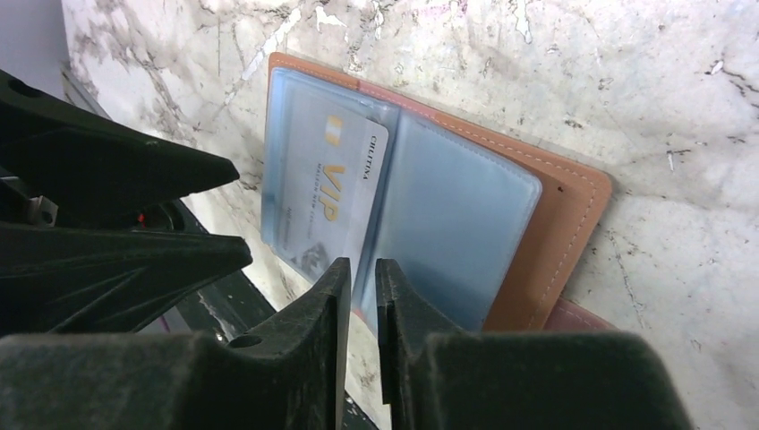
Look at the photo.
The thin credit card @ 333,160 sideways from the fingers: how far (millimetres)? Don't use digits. left: thirteen millimetres
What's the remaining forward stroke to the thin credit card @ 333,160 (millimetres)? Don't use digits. forty millimetres
